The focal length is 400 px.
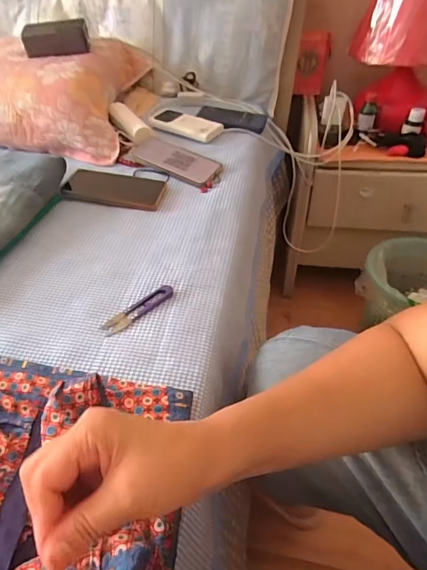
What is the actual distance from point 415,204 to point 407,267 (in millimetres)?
164

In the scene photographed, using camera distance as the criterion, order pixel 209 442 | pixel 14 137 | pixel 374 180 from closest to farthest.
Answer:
pixel 209 442 → pixel 14 137 → pixel 374 180

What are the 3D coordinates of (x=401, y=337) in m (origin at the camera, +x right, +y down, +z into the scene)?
(0.155, 0.047, 0.353)

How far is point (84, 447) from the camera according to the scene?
0.219 metres

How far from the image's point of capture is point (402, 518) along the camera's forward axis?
38.9 cm

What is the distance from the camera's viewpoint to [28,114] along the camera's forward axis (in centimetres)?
73.5

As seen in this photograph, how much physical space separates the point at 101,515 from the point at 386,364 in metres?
0.242

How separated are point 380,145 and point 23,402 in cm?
95.1

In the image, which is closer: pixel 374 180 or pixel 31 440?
pixel 31 440

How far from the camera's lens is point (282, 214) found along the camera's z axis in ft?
3.633

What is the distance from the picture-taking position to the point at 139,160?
73.8 centimetres

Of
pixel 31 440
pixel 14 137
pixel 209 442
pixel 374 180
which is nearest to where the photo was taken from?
pixel 209 442

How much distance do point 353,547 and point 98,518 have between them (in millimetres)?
702

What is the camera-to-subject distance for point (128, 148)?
0.775 metres

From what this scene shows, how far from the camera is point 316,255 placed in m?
1.114

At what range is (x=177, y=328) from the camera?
0.468 meters

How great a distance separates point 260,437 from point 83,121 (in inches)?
27.00

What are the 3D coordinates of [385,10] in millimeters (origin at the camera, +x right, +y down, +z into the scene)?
(349, -562, 907)

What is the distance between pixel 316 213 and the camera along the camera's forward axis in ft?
3.440

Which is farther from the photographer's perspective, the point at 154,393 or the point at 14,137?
the point at 14,137

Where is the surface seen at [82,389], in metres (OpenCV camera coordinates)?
(-0.122, 0.099, 0.356)

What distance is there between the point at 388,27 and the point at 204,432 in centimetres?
98.4

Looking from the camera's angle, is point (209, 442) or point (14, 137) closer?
point (209, 442)
